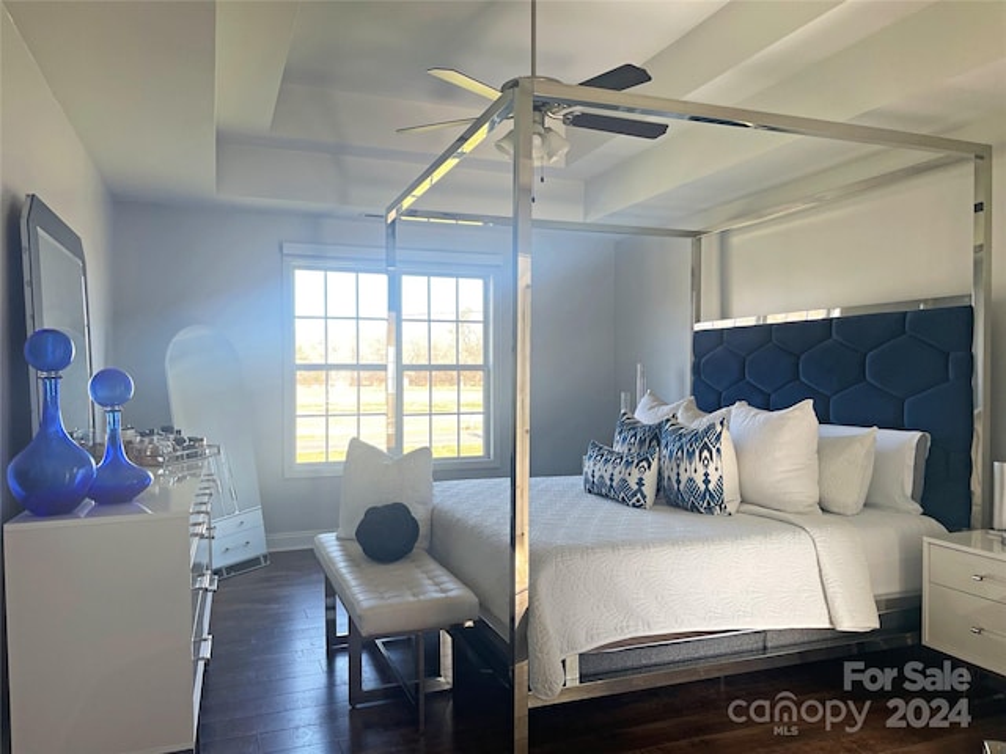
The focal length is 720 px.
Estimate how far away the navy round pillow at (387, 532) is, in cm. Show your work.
Edges: (355, 532), (420, 532)
Real size ≈ 28.8 cm
Apparent size = 420 - 355 = 65 px
Depth = focal length * real size / apparent size = 720 * 28.8 / 65 = 319.0 cm
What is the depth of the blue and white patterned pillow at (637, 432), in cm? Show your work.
Edges: (614, 432), (660, 432)
Real size ≈ 23.6 cm
Apparent size = 660 - 614 = 46 px
Depth = focal length * real size / apparent size = 720 * 23.6 / 46 = 369.4 cm
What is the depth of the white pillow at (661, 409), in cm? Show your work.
Edges: (640, 400), (697, 408)
Real size ≈ 36.7 cm
Apparent size = sqrt((697 - 640)^2 + (408 - 400)^2) = 58 px
Depth = focal length * real size / apparent size = 720 * 36.7 / 58 = 455.6 cm
